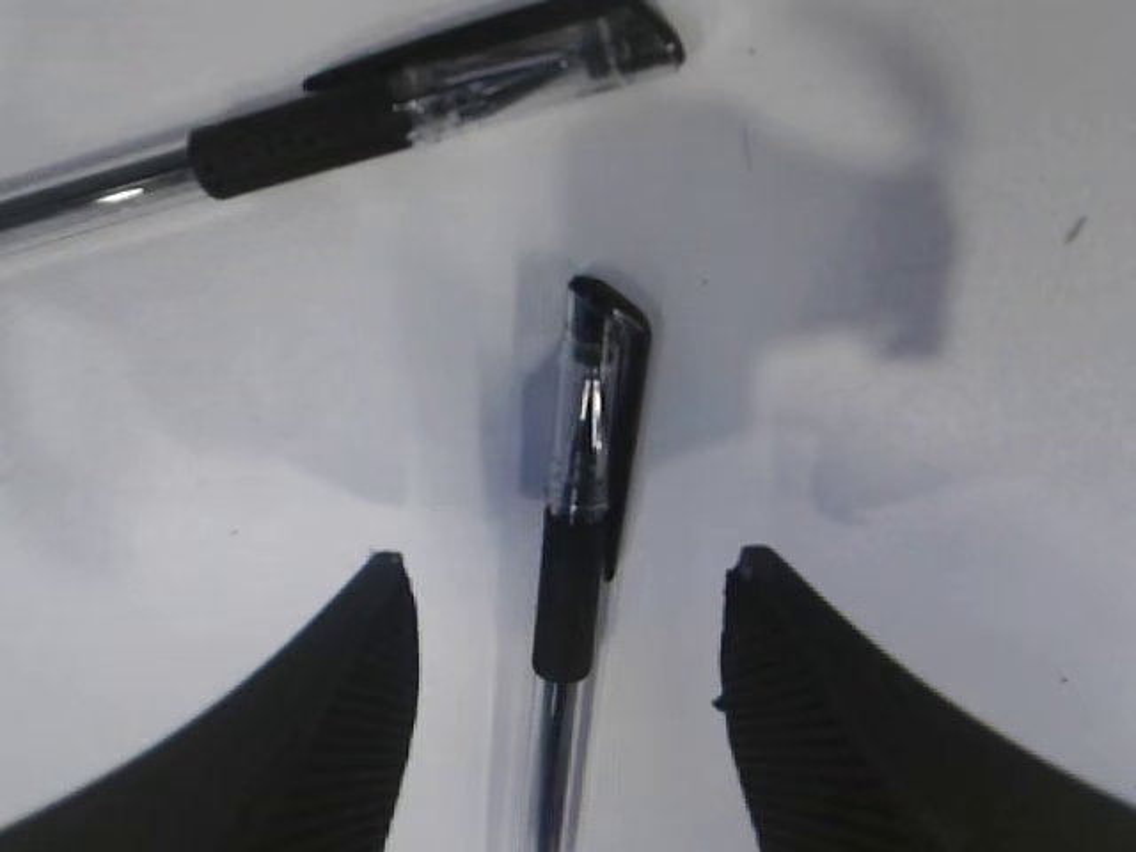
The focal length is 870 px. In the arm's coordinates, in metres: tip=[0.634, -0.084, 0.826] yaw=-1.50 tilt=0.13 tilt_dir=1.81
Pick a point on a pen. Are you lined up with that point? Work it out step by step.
Pen: at (586, 481)
Where the gripper would land: (575, 502)
Gap right in the image: about 0.001 m
Gap up in the image: about 0.003 m
Image right, in the arm's axes = (cos(yaw), sin(yaw)) = (cos(-1.50), sin(-1.50)) = (0.071, -0.997)
Image up, in the arm's axes = (-sin(yaw), cos(yaw)) = (0.997, 0.071)
Move = gap right * image right + gap up * image up = 0.001 * (0.071, -0.997) + 0.003 * (0.997, 0.071) = (0.003, -0.001) m
New position = tip + move = (0.634, -0.084) + (0.003, -0.001) = (0.637, -0.085) m
Distance to move = sqrt(0.003^2 + (-0.001)^2) = 0.003 m
Lined up (within 0.02 m)? 0.003 < 0.02, so yes
